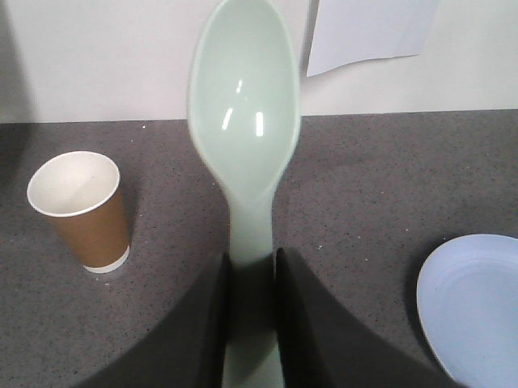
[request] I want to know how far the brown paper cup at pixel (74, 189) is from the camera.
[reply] Estimated at 44.9 cm.
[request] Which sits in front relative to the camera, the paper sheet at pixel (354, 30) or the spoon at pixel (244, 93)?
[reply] The spoon is in front.
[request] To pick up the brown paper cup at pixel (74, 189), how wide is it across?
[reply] Roughly 8.0 cm.
